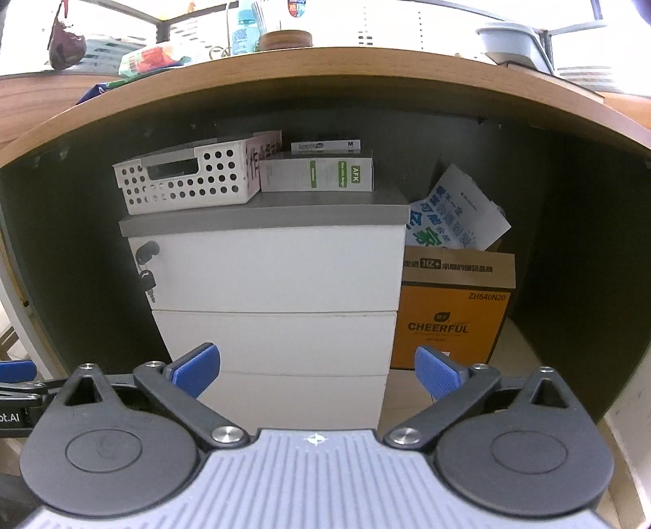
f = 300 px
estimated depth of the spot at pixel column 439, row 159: 30.4 inches
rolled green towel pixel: not in this picture
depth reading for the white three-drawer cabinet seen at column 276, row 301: 16.9 inches
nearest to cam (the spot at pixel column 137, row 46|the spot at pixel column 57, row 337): the spot at pixel column 57, row 337
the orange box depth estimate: 29.0 inches
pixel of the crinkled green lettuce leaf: no crinkled green lettuce leaf in view
